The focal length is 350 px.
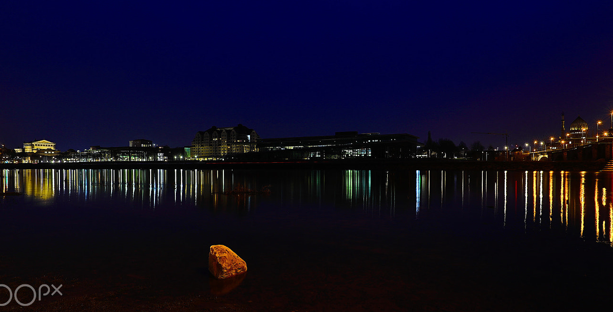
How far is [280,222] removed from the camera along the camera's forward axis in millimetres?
11472

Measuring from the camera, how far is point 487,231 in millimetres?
9478

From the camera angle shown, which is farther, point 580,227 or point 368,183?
point 368,183

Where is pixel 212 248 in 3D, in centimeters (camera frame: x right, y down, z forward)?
(-170, 169, 649)

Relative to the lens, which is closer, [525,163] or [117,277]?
[117,277]

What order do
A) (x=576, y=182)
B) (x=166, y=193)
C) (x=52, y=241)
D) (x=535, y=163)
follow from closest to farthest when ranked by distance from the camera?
(x=52, y=241)
(x=166, y=193)
(x=576, y=182)
(x=535, y=163)

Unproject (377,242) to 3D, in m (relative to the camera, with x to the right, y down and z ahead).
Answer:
(1.73, 2.11, 8.47)

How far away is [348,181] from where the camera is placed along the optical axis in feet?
108

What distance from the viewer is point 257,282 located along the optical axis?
5.83m

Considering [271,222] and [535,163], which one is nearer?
[271,222]

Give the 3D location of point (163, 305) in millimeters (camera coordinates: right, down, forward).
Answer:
(-1961, 2068, 4948)

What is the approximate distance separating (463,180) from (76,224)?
3225 centimetres

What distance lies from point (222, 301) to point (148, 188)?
23884mm

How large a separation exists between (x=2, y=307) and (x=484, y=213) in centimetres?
1319

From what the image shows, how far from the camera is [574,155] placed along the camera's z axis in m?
66.1

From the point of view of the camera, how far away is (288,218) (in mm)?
12274

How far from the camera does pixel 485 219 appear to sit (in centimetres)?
1137

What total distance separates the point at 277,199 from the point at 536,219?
453 inches

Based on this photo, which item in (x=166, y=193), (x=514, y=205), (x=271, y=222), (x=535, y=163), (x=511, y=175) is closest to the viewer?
(x=271, y=222)

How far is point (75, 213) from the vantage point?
14.0m

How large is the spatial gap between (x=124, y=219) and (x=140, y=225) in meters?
1.55

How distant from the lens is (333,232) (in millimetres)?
9745

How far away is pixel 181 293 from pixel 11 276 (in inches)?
130
